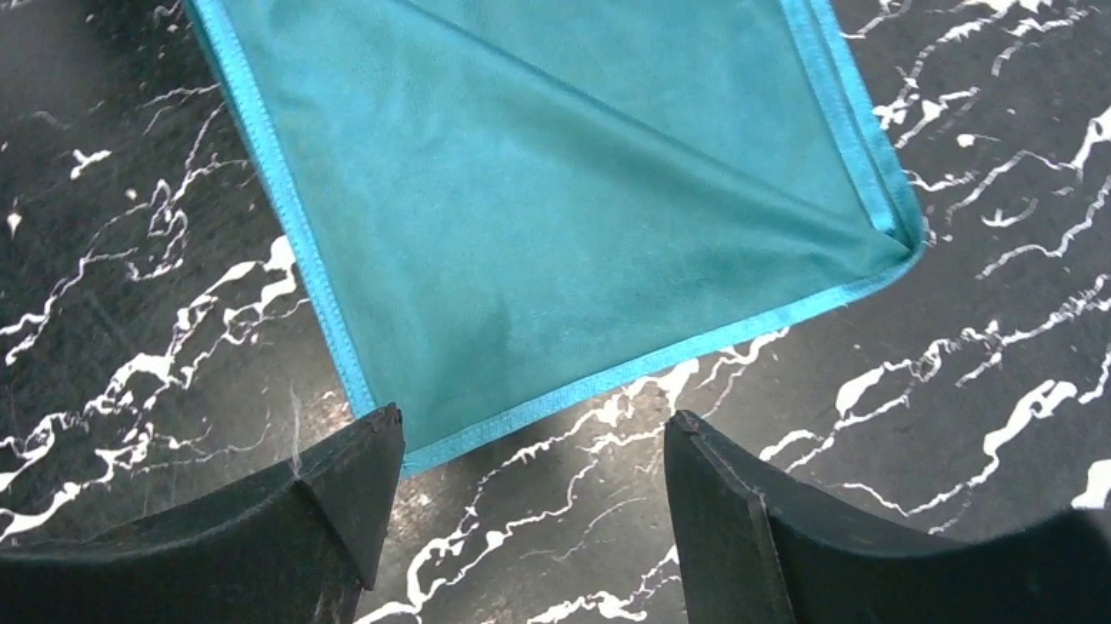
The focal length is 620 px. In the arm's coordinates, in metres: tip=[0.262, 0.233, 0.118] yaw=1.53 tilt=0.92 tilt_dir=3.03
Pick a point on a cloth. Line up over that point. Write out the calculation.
Cloth: at (587, 186)
Going straight down, the gripper lands at: (516, 404)
Offset right in the picture: about 0.029 m
Offset up in the picture: about 0.087 m
Picture right, in the arm's axes = (cos(yaw), sin(yaw)) = (cos(1.53), sin(1.53)) = (0.041, 0.999)
Picture up, in the arm's axes = (-sin(yaw), cos(yaw)) = (-0.999, 0.041)
Move = offset right * picture right + offset up * picture up = 0.029 * (0.041, 0.999) + 0.087 * (-0.999, 0.041) = (-0.086, 0.033) m
Target = tip + move = (0.262, 0.233) + (-0.086, 0.033) = (0.176, 0.266) m
Length of the move = sqrt((-0.086)^2 + 0.033^2) = 0.092 m
Lined up already (within 0.02 m)? 0.092 >= 0.02, so no
